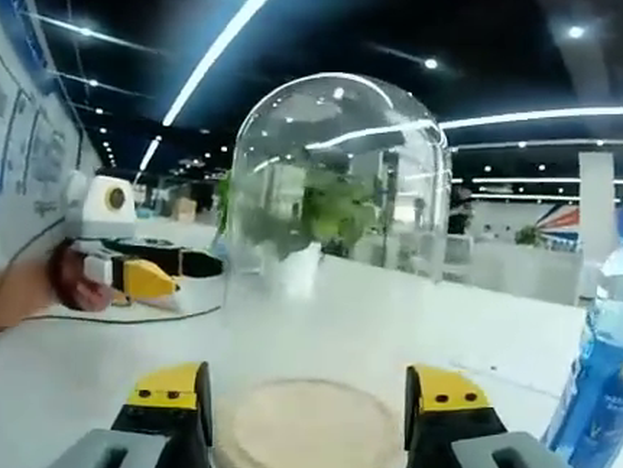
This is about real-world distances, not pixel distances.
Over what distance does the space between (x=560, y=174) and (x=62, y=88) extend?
322.68 inches

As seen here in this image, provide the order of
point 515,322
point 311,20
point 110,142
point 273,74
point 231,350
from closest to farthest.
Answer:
point 231,350 → point 515,322 → point 311,20 → point 273,74 → point 110,142

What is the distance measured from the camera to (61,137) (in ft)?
11.17

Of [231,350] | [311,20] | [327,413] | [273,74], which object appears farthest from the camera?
[273,74]

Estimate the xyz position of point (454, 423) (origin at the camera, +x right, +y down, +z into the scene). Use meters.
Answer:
(0.038, 0.051, 0.064)

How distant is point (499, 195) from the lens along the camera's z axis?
4.64 meters

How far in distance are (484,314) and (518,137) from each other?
4.39m

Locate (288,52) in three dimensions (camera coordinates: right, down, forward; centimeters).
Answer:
(-25.4, -200.9, 296.7)

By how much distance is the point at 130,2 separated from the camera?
1954 mm

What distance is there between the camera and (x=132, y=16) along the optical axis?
7.108ft

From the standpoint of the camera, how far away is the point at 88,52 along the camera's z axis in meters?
2.65

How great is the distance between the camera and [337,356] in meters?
0.40

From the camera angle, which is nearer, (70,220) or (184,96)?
(70,220)

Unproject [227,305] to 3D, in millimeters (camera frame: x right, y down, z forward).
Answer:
(-163, 141, 574)

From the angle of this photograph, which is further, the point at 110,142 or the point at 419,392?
the point at 110,142

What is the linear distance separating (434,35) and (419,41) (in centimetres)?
17.4

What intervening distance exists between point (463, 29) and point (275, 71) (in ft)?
7.36

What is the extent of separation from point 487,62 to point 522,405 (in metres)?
3.32

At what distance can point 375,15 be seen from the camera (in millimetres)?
2208

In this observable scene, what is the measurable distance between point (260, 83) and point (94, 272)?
157.30 inches

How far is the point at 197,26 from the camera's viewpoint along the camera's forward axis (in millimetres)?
2450

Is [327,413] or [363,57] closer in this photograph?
[327,413]

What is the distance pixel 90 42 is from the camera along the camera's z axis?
8.049 feet
